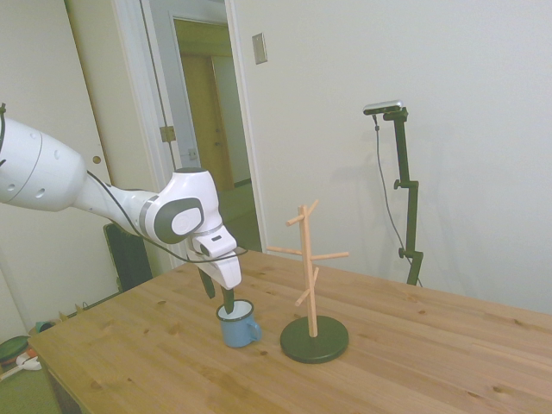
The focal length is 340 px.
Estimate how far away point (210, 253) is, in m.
0.698
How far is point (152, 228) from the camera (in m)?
0.627
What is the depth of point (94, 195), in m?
0.624
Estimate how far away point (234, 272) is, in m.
0.720
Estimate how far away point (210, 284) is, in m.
0.857
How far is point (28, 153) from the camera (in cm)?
43.5
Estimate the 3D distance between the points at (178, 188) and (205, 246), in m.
0.132
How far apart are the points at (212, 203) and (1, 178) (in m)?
0.361
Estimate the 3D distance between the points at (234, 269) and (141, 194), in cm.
24.5
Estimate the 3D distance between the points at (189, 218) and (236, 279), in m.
0.172
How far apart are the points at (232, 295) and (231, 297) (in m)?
0.007
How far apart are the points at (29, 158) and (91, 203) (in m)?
0.197
